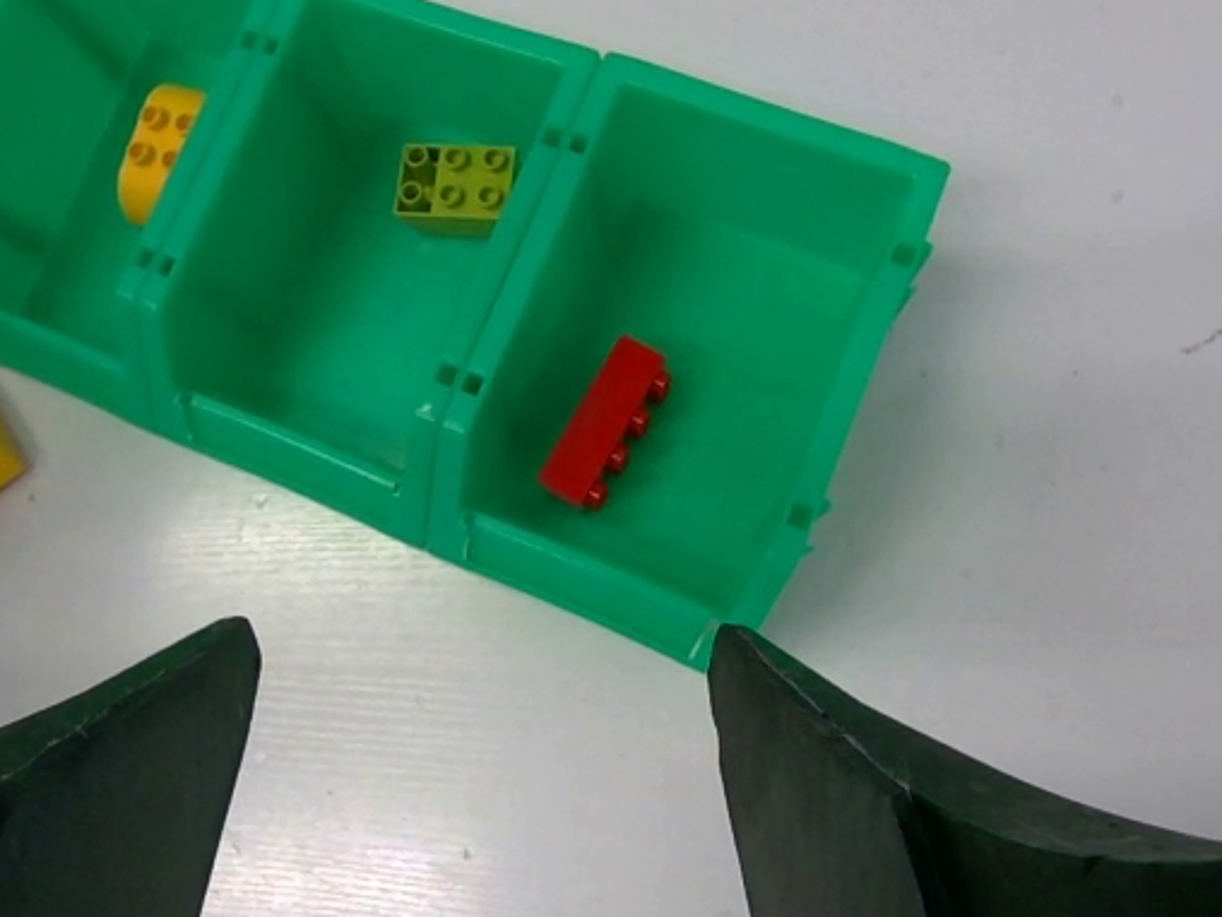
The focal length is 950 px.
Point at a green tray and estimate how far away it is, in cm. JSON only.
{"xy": [448, 388], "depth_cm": 30.8}
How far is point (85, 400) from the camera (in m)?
0.384
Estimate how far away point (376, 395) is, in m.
0.393
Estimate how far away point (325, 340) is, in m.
0.400
